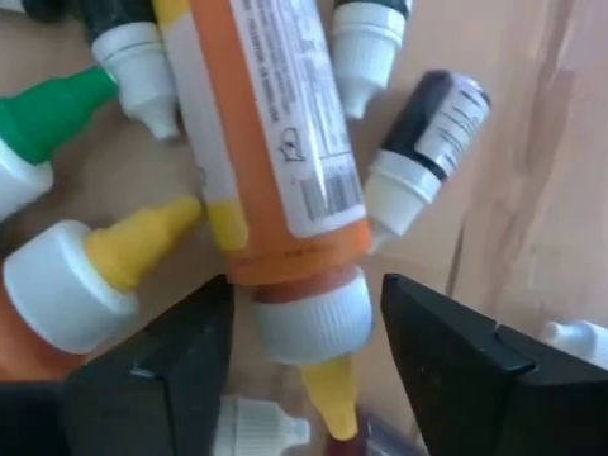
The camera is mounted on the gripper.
nearer the camera? the orange bottle at (262, 138) or the spot at (589, 199) Answer: the orange bottle at (262, 138)
